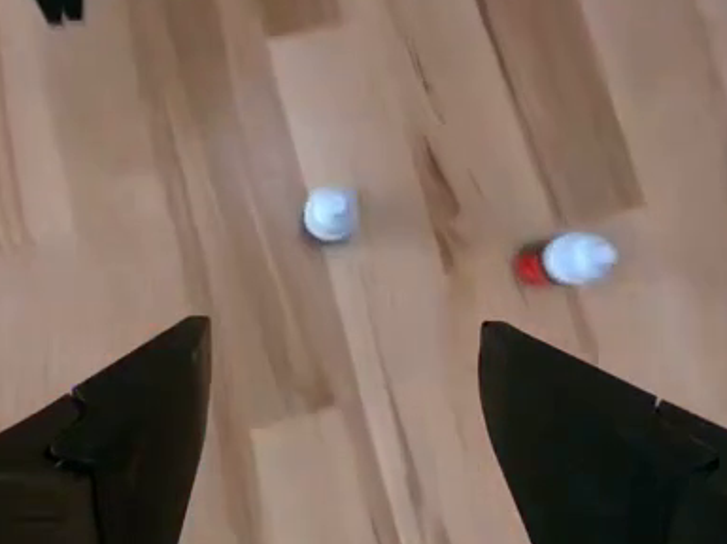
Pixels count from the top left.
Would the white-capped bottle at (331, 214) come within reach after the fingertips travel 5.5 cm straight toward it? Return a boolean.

False

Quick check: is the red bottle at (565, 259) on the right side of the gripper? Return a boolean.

True

